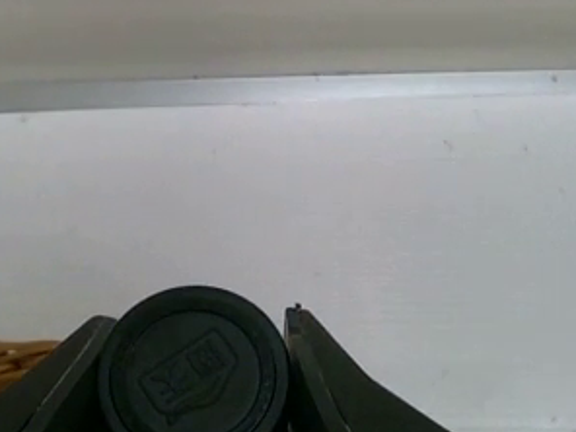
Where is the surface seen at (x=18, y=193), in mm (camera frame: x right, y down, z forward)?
(-153, -13, 425)

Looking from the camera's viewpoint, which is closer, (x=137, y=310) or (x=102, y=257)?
(x=137, y=310)

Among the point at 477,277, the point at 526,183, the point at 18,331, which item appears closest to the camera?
the point at 18,331

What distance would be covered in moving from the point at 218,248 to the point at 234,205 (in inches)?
1.08

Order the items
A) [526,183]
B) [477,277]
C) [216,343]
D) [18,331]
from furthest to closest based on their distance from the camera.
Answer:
[526,183] → [477,277] → [18,331] → [216,343]

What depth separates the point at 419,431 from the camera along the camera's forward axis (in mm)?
88

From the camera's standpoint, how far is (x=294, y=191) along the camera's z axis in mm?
434

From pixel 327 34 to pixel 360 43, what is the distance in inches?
0.92

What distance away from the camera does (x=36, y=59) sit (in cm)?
47.2

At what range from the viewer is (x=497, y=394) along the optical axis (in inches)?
15.19

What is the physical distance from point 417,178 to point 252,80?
0.386ft

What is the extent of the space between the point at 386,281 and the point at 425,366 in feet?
0.162

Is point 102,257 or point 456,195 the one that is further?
point 456,195

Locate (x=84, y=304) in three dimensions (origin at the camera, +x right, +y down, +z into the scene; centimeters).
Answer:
(-10.7, 4.7, 39.6)

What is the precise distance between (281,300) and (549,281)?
5.62 inches

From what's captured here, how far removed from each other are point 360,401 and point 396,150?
36.2 centimetres

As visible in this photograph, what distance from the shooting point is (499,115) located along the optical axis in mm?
464

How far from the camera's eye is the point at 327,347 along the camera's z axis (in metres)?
0.122

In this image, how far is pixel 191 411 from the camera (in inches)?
4.48

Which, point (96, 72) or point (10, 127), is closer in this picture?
point (10, 127)

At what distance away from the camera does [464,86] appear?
1.559ft

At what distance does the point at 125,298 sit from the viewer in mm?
399

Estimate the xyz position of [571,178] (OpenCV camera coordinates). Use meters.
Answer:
(0.159, -0.021, 0.446)
